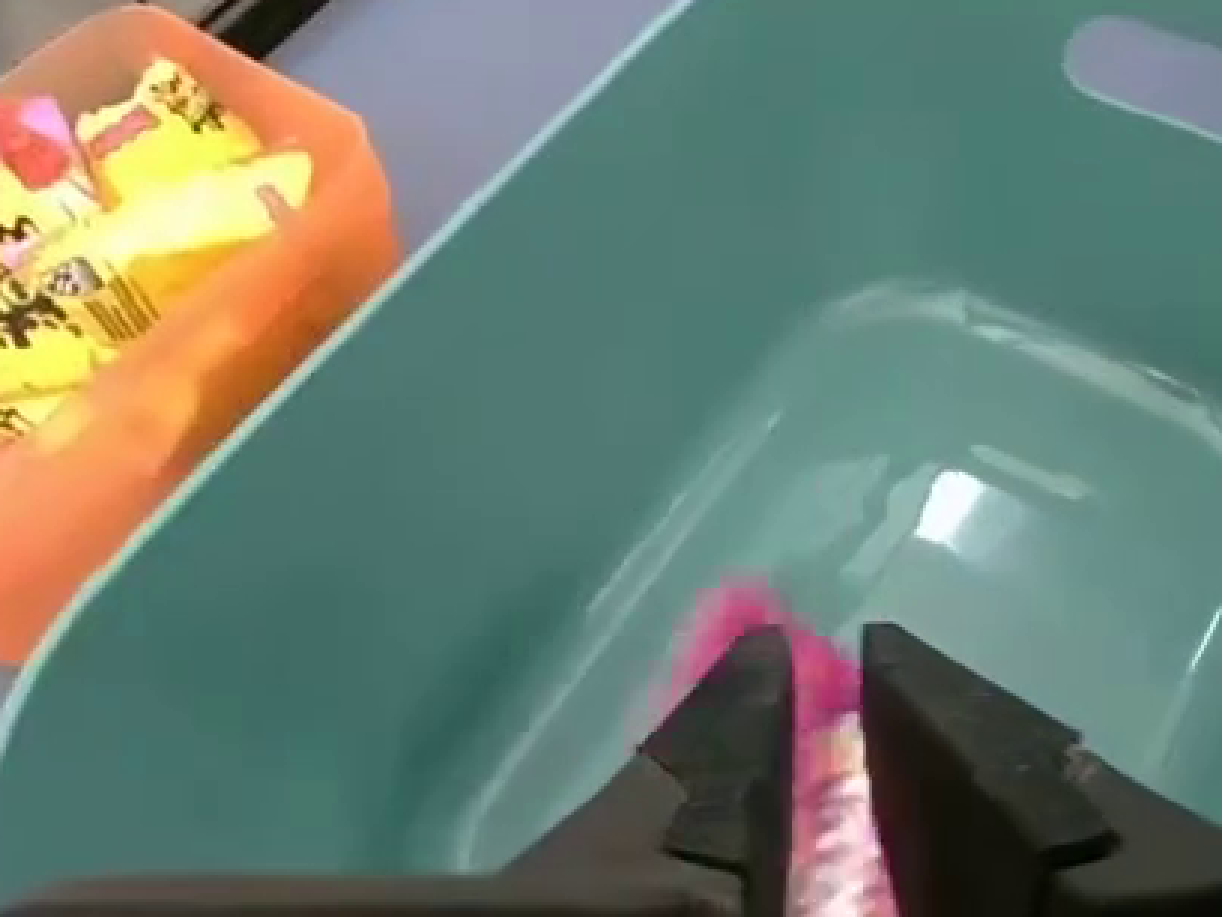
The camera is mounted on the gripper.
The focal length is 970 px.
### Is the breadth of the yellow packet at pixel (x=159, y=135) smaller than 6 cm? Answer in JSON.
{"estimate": true}

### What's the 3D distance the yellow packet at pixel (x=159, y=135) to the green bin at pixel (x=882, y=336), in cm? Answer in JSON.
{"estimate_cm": 22.5}

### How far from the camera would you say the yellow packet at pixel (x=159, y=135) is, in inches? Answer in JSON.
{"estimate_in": 11.2}

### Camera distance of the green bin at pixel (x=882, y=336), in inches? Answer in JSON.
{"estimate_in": 11.9}

